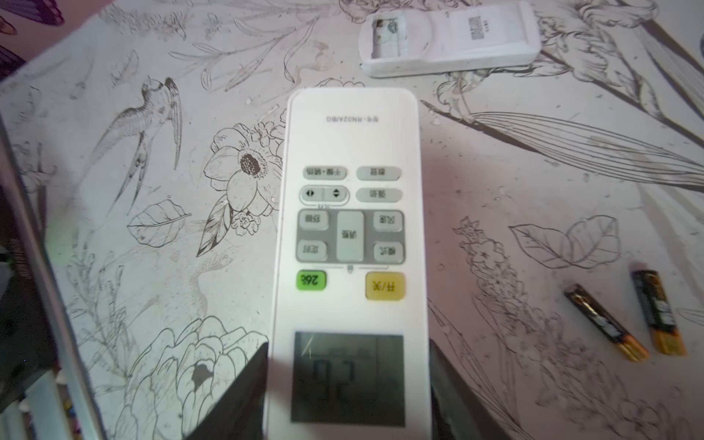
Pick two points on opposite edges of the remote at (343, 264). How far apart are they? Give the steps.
True span ≈ 5.3 cm
Edge pixels: (275, 264), (425, 264)
Span in pixels = 425 - 275 = 150 px
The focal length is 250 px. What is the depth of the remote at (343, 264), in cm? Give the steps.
Distance = focal length * true span / span in pixels = 250 * 5.3 / 150 = 8.8 cm
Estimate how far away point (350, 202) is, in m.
0.093
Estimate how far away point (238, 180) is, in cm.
21.5
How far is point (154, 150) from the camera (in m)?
0.239
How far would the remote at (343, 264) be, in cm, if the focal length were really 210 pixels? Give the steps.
Distance = focal length * true span / span in pixels = 210 * 5.3 / 150 = 7.4 cm
